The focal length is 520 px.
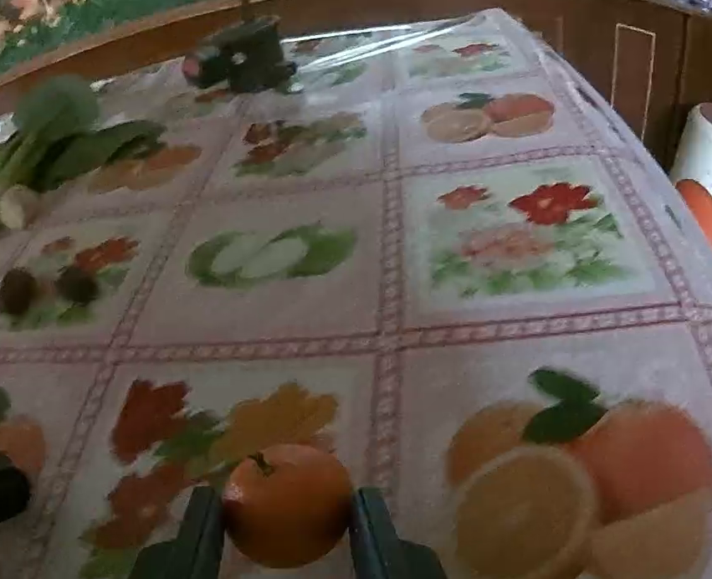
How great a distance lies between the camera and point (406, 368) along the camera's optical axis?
0.595 feet

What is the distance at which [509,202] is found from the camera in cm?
24.0

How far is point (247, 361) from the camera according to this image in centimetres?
19.6

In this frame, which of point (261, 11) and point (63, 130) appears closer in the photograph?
point (63, 130)

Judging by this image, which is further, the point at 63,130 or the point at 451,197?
the point at 63,130

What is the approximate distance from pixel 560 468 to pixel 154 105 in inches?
18.51

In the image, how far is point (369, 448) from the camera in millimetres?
159

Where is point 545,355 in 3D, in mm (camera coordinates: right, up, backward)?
(67, -21, -171)

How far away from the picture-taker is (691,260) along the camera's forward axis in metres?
0.190

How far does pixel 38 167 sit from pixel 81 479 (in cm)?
31.3

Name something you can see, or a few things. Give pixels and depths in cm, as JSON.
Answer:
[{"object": "small orange", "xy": [286, 504], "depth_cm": 10.5}]

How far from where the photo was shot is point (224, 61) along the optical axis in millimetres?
423

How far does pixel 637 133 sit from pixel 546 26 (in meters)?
0.357

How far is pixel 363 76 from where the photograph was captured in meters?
0.408

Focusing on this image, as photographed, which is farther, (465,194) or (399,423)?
(465,194)

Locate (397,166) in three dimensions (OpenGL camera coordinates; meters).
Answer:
(0.025, 0.070, -0.286)

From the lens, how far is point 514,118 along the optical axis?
0.996ft

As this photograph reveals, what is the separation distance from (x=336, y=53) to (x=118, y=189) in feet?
0.862
